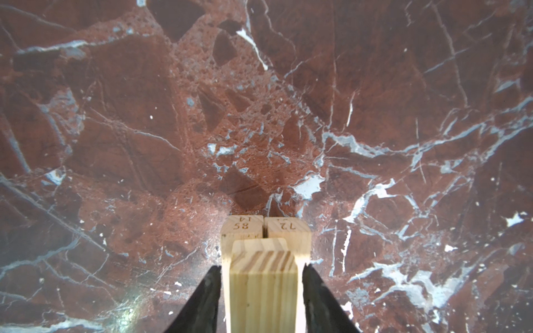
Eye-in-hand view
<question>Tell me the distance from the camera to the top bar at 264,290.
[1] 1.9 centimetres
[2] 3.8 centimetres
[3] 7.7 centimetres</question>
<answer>[3] 7.7 centimetres</answer>
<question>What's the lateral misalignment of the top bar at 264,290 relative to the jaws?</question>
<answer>Right by 0.3 centimetres</answer>
